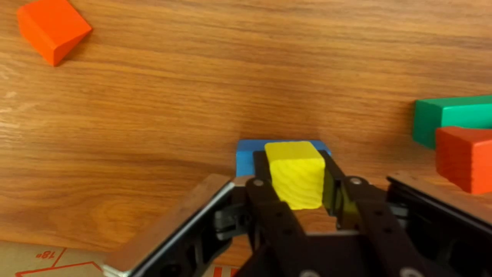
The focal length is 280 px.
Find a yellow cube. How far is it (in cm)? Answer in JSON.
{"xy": [296, 161], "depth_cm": 14.6}
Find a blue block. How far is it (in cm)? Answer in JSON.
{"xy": [248, 145], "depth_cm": 20.1}
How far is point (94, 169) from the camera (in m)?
0.23
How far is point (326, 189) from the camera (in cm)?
14.6
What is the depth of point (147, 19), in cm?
19.6
